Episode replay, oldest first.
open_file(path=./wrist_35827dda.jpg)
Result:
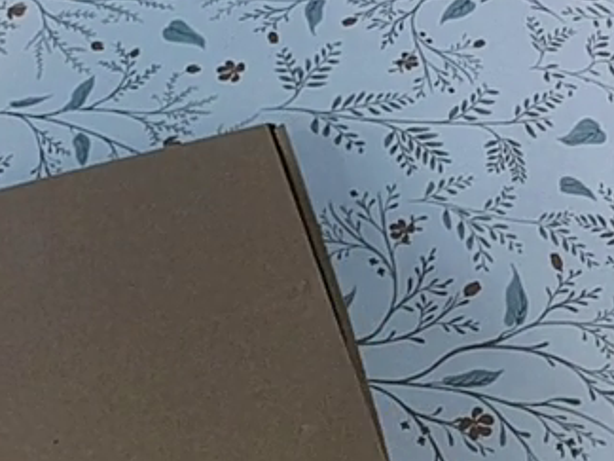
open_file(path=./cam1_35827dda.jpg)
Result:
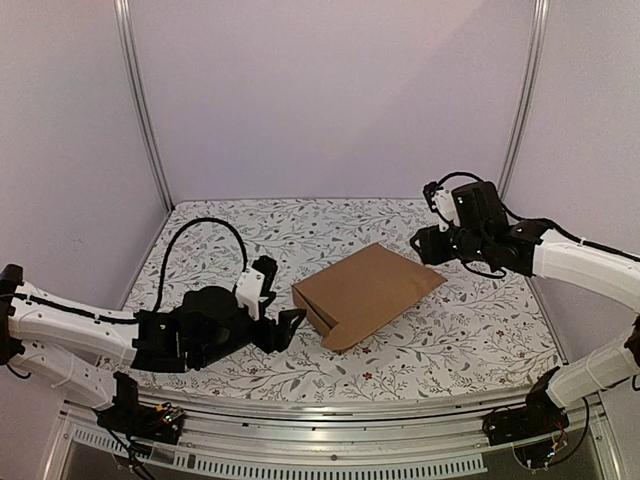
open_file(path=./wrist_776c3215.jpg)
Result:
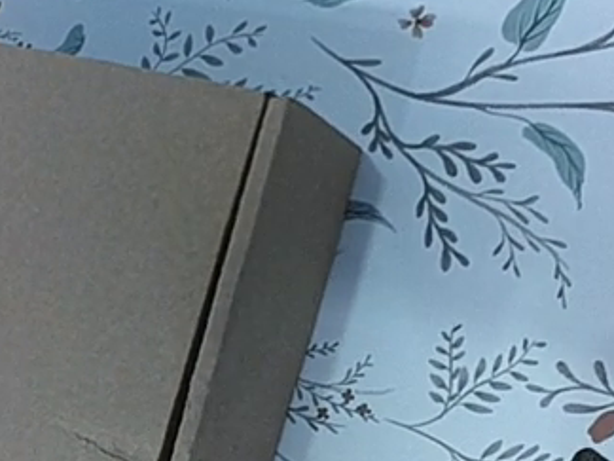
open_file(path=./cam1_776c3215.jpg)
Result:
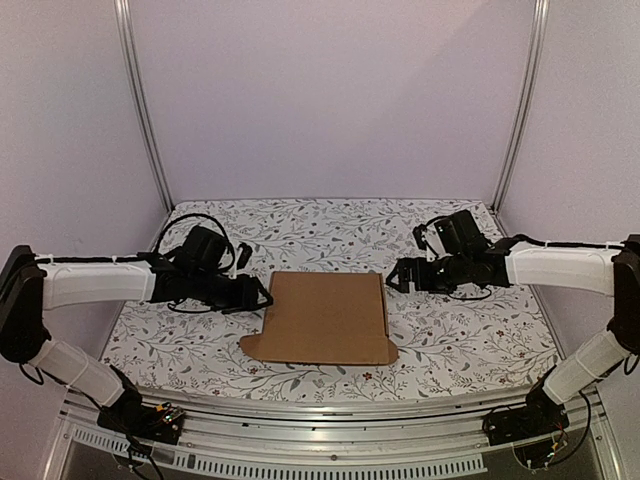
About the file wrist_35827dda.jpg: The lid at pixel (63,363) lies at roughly 220 mm from the camera.
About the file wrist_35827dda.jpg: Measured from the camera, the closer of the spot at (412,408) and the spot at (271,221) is the spot at (271,221).
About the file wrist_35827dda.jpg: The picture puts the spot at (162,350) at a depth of 223 mm.
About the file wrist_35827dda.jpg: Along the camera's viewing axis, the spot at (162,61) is 383 mm out.
